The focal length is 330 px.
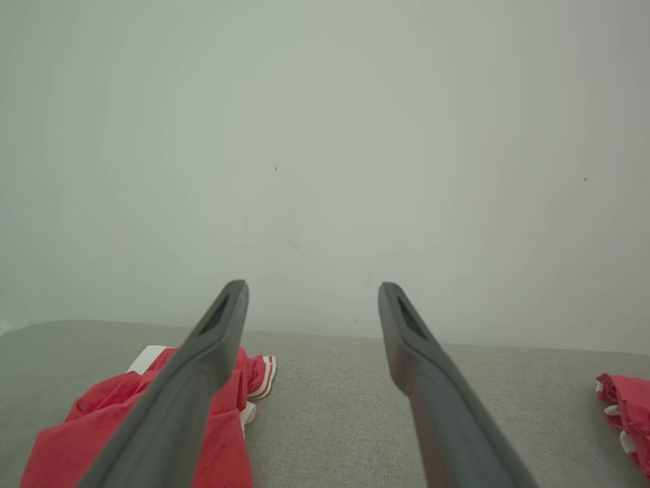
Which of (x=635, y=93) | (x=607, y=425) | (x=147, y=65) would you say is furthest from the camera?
(x=147, y=65)

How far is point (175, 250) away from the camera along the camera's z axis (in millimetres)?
784

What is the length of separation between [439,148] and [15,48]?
979 millimetres

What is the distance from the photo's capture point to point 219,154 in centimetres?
71.3

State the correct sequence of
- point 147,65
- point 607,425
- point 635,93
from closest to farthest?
point 607,425, point 635,93, point 147,65

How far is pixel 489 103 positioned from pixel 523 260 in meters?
0.285

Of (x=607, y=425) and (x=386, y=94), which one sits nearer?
(x=607, y=425)

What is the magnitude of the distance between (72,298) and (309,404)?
0.897 meters

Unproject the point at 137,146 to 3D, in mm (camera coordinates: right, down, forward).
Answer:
(-424, -220, 751)

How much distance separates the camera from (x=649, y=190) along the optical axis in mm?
550

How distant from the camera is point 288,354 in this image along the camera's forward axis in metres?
0.423

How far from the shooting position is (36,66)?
756mm

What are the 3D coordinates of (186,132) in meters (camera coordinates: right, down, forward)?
(-0.297, -0.237, 0.720)

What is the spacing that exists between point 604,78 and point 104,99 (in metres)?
0.960

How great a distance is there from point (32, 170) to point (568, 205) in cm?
119.6

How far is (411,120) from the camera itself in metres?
0.619

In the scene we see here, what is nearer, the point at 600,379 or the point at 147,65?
the point at 600,379

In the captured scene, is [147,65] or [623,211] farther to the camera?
[147,65]

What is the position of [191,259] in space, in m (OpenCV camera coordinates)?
(-0.318, 0.036, 0.778)

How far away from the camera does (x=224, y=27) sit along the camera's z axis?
0.661 meters

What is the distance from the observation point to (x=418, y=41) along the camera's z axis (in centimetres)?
59.6

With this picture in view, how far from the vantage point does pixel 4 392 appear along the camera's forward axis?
388 millimetres

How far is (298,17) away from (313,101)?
0.480 ft
